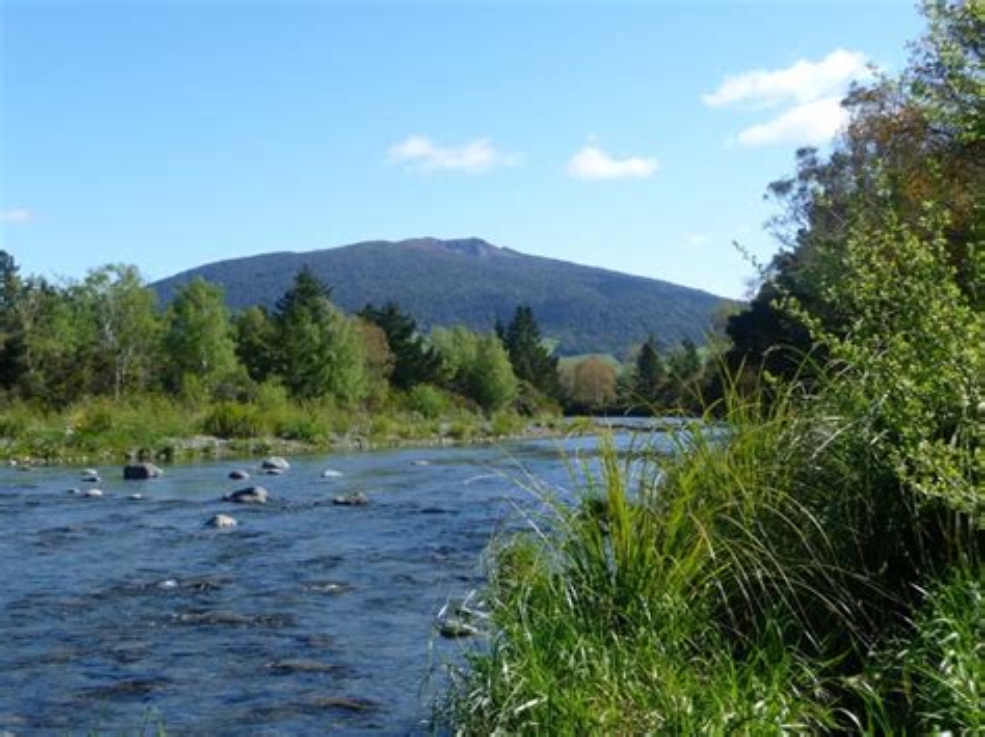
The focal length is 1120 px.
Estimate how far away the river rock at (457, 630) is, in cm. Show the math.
Opposite edges: (437, 629), (476, 629)
Actual span ≈ 27.6 cm
Apparent span = 476 − 437 = 39 px
Distance from the camera = focal length × actual span ÷ apparent span = 1120 × 27.6 ÷ 39 = 792.6 cm
